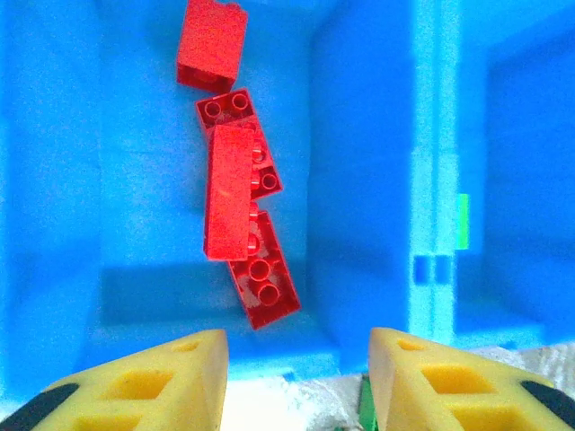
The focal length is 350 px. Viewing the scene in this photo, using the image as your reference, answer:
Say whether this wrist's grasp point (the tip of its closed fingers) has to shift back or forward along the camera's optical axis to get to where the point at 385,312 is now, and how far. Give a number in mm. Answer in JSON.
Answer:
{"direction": "forward", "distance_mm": 55}

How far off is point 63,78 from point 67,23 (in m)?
0.025

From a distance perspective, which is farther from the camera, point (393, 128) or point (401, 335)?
point (393, 128)

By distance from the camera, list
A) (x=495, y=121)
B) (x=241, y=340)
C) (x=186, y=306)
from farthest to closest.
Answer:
(x=495, y=121) > (x=186, y=306) > (x=241, y=340)

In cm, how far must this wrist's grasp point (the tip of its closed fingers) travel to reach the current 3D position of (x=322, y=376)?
10.7

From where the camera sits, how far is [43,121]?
125 millimetres

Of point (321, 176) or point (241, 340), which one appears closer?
point (241, 340)

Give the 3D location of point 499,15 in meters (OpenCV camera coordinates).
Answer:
(0.137, -0.132, 0.230)

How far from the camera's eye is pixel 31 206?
117 millimetres

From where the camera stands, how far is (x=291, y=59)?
9.16 inches

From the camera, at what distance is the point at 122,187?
0.203 m

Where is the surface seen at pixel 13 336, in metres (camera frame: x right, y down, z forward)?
(-0.084, 0.036, 0.105)

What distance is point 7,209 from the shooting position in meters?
0.101

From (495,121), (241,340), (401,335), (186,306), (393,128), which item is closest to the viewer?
(401,335)

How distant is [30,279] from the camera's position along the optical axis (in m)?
0.115

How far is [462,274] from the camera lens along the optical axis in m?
0.278

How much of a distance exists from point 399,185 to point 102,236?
164mm

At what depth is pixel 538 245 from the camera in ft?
0.807

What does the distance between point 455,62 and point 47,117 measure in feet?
0.519

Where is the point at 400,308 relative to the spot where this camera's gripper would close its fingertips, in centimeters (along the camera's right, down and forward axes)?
(4.1, 0.1, 4.6)

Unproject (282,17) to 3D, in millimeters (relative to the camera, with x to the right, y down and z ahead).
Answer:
(-6, -130, 230)

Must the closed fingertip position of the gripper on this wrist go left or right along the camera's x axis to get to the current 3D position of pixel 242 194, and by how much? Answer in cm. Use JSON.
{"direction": "left", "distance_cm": 2.5}

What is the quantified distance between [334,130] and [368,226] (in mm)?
67

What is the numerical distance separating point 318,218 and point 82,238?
128 millimetres

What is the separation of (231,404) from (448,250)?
0.173 m

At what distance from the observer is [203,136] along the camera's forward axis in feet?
0.706
